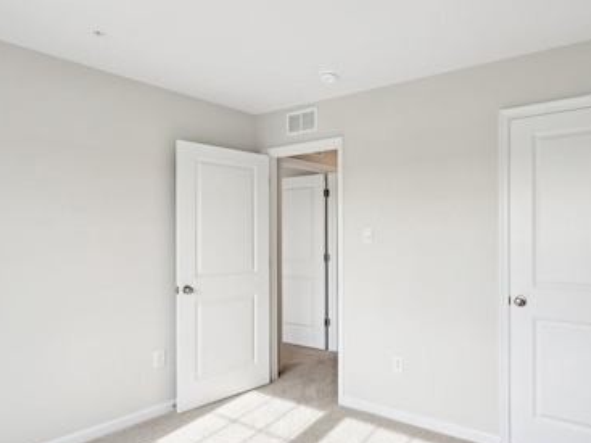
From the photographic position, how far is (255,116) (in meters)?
4.11

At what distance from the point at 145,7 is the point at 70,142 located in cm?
114

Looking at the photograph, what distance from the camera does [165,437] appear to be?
297cm

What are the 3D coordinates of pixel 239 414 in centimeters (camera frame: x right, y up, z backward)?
(-38, -142, -325)

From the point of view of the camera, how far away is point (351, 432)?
9.29ft

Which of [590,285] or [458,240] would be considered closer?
[590,285]

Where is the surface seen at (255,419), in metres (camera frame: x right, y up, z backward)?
(-0.26, -1.42, -3.14)

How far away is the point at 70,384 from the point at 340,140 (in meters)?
2.44

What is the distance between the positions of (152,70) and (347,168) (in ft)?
4.82

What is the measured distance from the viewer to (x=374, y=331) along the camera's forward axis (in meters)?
3.15

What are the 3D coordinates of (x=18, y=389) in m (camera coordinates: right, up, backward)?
(-1.55, -0.97, -2.79)

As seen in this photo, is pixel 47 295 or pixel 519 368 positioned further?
pixel 47 295

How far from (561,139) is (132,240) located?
288cm

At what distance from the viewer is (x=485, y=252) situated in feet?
8.39

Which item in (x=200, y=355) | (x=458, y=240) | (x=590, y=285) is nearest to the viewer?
(x=590, y=285)

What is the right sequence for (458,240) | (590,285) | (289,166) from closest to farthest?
(590,285) < (458,240) < (289,166)

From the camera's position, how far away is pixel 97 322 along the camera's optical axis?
122 inches

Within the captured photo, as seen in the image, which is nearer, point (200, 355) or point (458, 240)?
point (458, 240)

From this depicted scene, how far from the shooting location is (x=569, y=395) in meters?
2.21

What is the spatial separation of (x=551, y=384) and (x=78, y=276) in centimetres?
299

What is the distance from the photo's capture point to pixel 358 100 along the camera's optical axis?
3.29m

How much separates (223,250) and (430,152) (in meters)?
1.82

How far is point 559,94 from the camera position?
230 cm
